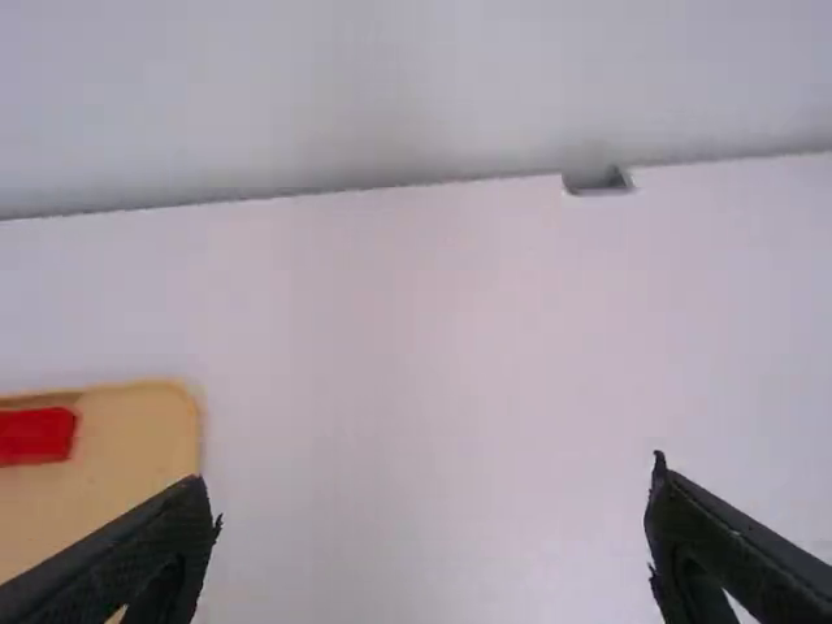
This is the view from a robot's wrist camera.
What's the approach distance from the fingertips to the red block seen at [35, 436], in m?
0.186m
How far do I need to slide sideways to line up with the red block seen at [35, 436], in m?
0.252m to the left
